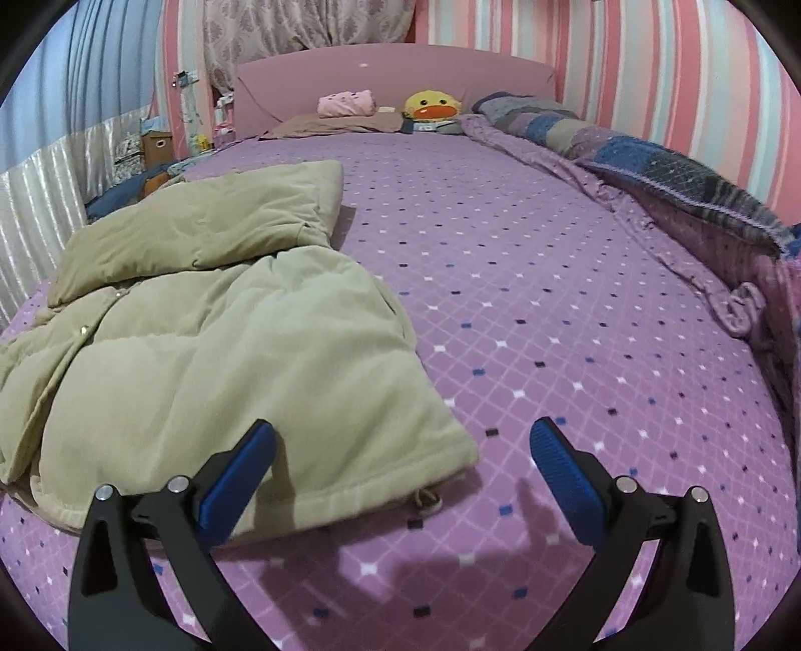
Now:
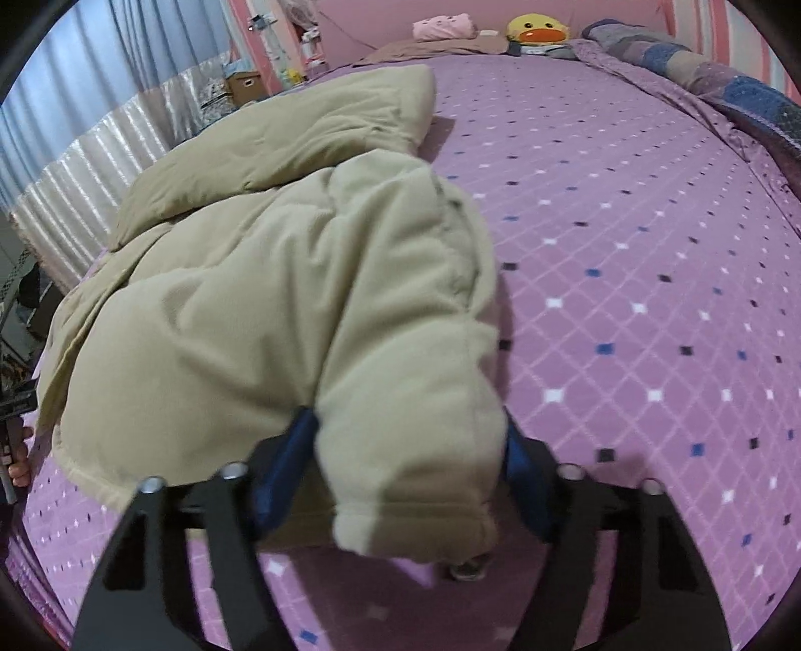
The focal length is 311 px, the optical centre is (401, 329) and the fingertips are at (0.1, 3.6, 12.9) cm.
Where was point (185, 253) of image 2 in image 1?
[154, 319]
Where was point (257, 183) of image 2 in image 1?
[204, 261]
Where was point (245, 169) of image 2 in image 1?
[192, 247]
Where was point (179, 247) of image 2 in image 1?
[145, 313]
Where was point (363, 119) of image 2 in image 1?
[294, 215]
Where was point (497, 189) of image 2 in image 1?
[392, 271]
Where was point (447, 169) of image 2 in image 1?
[352, 255]
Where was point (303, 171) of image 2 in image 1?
[246, 255]
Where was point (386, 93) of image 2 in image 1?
[309, 191]
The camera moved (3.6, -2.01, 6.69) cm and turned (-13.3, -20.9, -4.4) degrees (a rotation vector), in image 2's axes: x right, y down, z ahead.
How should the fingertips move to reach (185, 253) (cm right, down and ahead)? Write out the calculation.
Match in image 1: (154, 319)
Lens distortion: too large to triangulate
Depth by eye ≈ 19.4 cm
Right of the camera ≈ -16.9 cm
Down from the camera ≈ -6.0 cm
From the fingertips = (right, down, depth) - fingertips = (-16.9, -6.0, 19.4) - (0.1, 3.6, 12.9) = (-17.0, -9.6, 6.5) cm
Would the fingertips close on that exact spot? no
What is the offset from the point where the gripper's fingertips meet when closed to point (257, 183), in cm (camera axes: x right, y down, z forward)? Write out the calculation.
Match in image 1: (204, 261)
Lens distortion: too large to triangulate
Depth by eye ≈ 21.6 cm
Right of the camera ≈ -12.0 cm
Down from the camera ≈ -12.1 cm
From the fingertips = (right, down, depth) - fingertips = (-12.0, -12.1, 21.6) - (0.1, 3.6, 12.9) = (-12.1, -15.7, 8.7) cm
Would the fingertips close on that exact spot? no
